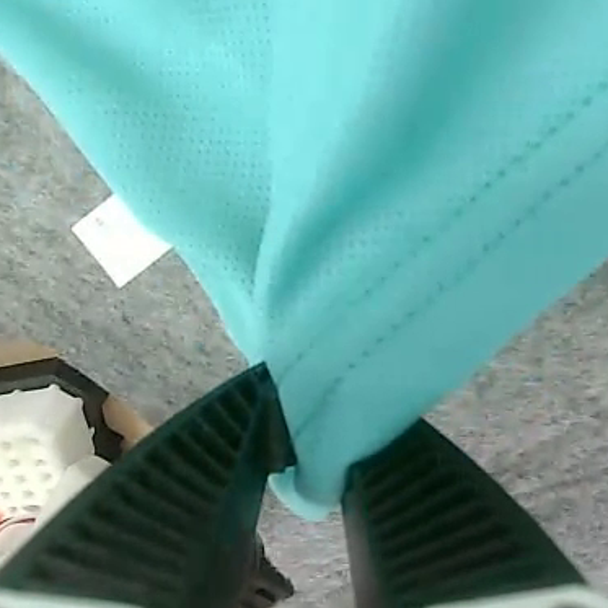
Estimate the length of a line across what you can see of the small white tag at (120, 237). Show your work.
Physical span ≈ 1.8 cm
Opposite edges: (96, 207), (145, 268)
Apparent span = √((145 − 96)² + (268 − 207)²) = 78 px
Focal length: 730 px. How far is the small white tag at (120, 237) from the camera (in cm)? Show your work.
Depth = focal length × physical span / apparent span = 730 × 1.8 / 78 = 16.8 cm
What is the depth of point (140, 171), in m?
0.133
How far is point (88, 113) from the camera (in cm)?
13.0
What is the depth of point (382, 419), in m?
0.118
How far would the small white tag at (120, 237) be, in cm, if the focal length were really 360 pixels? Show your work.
Depth = focal length × physical span / apparent span = 360 × 1.8 / 78 = 8.3 cm
